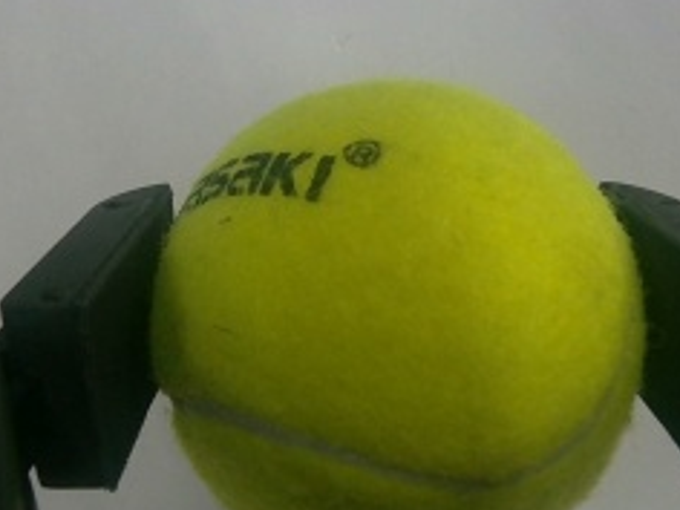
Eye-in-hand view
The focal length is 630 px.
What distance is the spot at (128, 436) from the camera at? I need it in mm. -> 80 mm.
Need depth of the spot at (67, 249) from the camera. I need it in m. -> The depth is 0.08 m.
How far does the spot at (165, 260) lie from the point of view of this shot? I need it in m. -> The camera is 0.08 m from the spot at (165, 260).
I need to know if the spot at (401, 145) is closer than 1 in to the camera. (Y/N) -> N
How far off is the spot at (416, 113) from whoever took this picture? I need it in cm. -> Depth: 8 cm.
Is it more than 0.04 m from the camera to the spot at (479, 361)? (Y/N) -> Y
